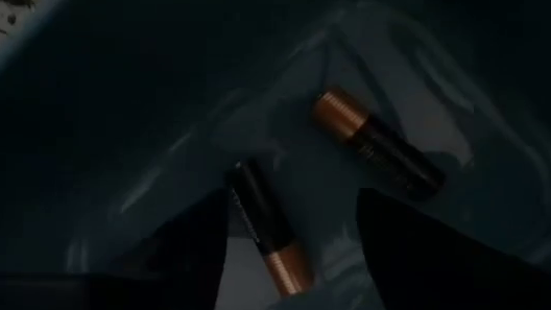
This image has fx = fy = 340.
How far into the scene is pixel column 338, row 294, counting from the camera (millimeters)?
It's roughly 131 millimeters from the lens.
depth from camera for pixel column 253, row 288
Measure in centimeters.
It's 13.4 centimeters away.
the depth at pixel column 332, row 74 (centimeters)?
Approximately 12.3 centimeters.
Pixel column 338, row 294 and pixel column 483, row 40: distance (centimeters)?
Estimated: 10.5 centimeters.
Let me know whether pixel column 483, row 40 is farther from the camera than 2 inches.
Yes.
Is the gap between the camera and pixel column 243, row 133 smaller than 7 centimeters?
No.
